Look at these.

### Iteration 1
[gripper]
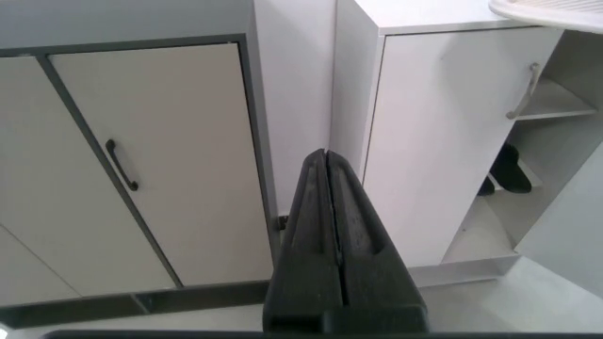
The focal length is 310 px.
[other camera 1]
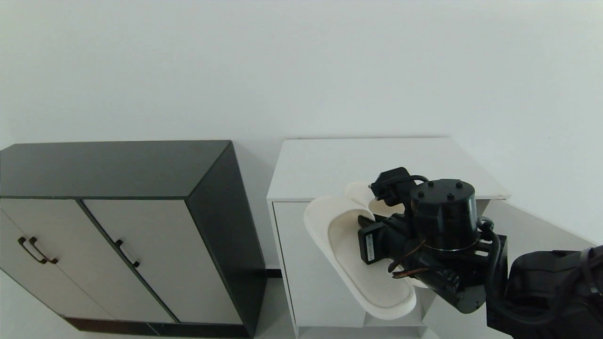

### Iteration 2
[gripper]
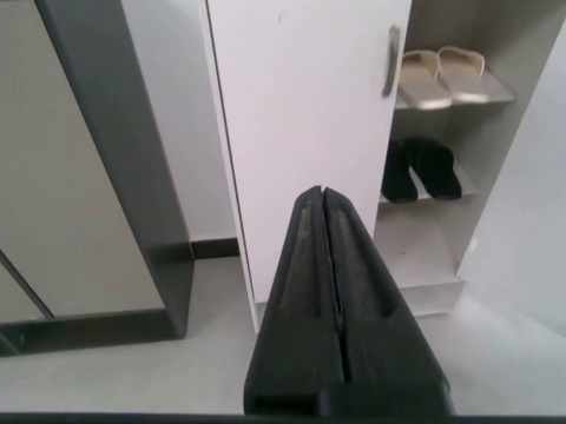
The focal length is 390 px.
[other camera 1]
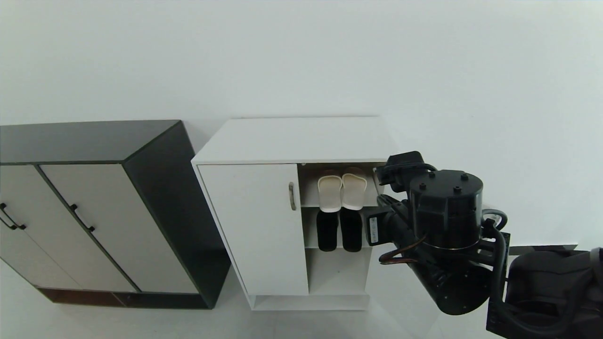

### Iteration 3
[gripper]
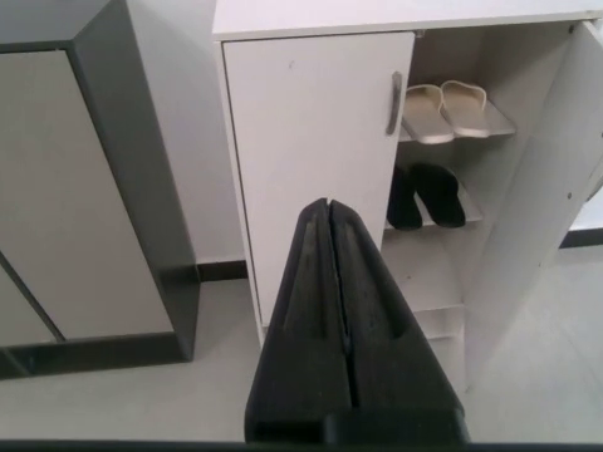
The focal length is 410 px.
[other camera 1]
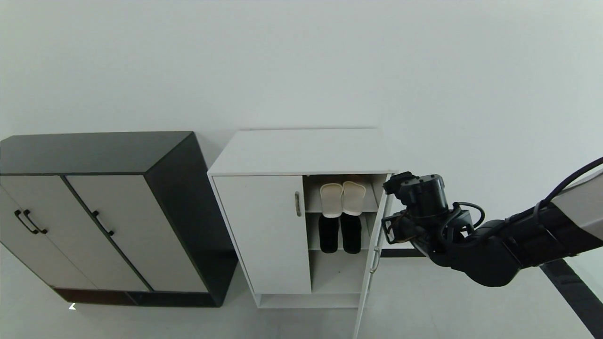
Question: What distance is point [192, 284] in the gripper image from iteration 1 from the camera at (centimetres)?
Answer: I'd estimate 79.5 cm.

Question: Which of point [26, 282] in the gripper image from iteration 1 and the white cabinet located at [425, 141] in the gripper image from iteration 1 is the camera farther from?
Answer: Point [26, 282] in the gripper image from iteration 1 is deeper.

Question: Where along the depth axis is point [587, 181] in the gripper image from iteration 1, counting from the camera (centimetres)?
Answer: 65.4 cm, roughly.

